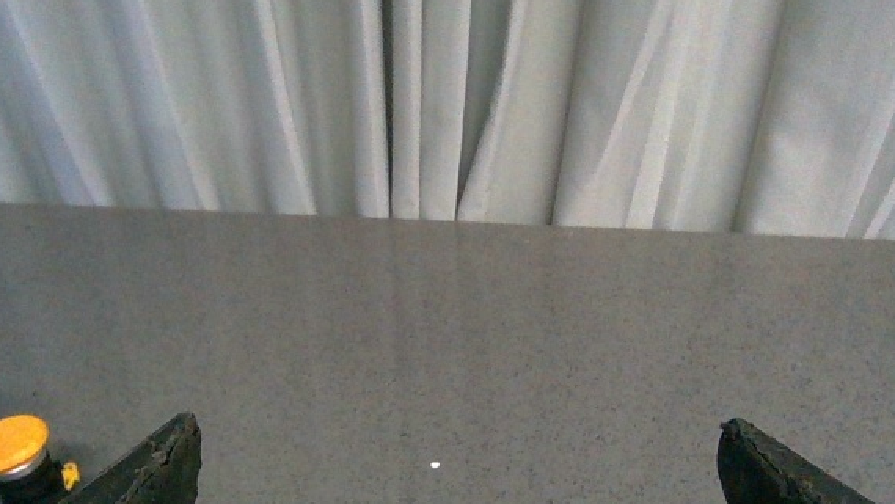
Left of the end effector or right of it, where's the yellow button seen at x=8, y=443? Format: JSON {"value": "left"}
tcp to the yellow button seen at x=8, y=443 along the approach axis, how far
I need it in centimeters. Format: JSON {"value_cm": 16.6}
